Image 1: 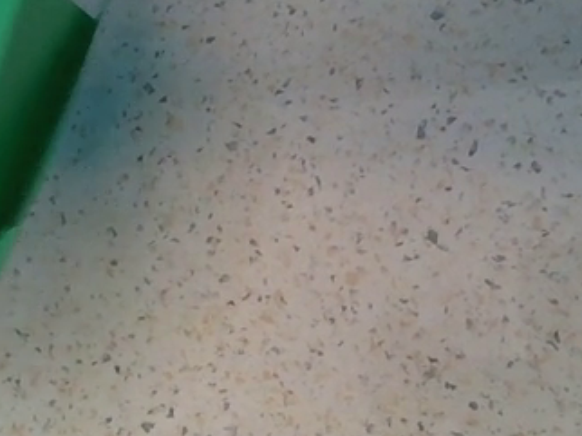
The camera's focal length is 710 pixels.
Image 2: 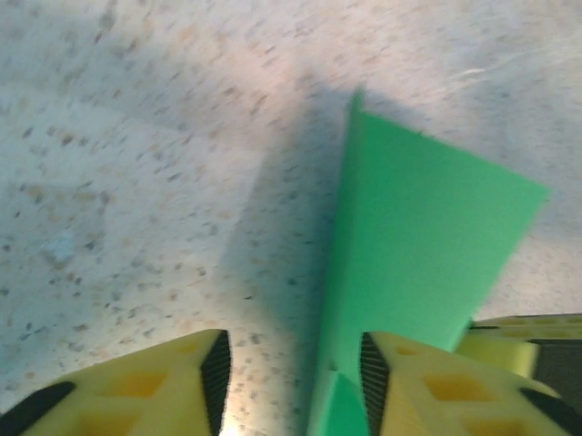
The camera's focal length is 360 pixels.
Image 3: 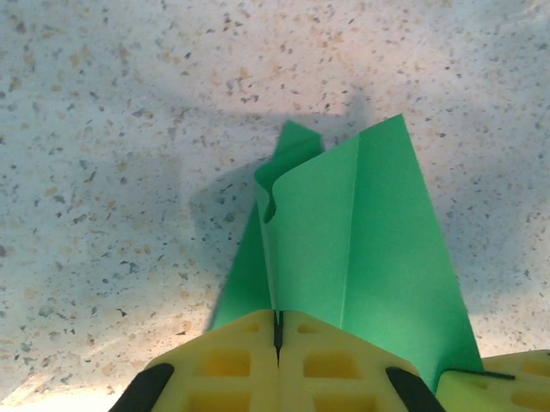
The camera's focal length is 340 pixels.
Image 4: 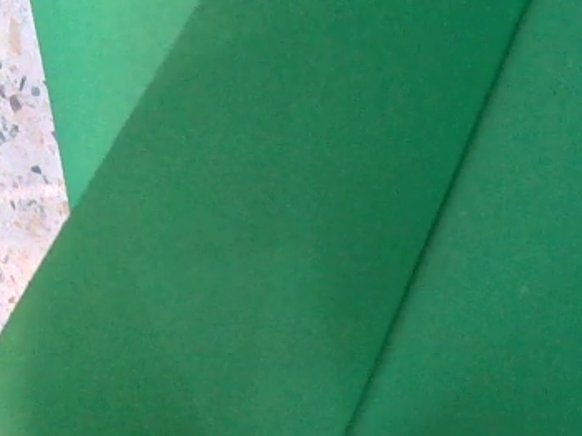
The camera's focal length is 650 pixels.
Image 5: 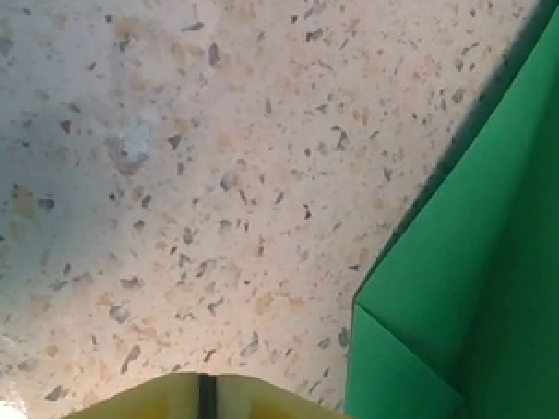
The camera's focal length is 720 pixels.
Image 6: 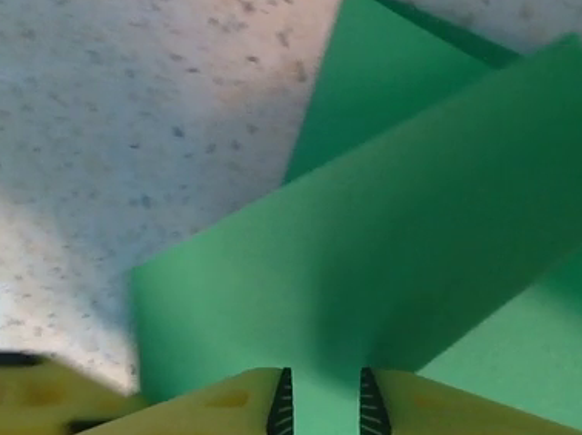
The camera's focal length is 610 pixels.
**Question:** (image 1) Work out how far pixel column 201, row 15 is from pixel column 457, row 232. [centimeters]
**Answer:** Looks like 11.6 centimeters.

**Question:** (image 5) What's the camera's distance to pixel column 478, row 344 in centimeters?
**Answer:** Roughly 19.6 centimeters.

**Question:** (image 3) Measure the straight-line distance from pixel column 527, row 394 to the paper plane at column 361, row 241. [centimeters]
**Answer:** Estimated: 6.9 centimeters.

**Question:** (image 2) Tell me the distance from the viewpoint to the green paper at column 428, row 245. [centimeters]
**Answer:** Estimated at 12.3 centimeters.

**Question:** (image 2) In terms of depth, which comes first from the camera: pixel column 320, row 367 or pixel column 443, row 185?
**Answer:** Pixel column 443, row 185 is closer to the camera.

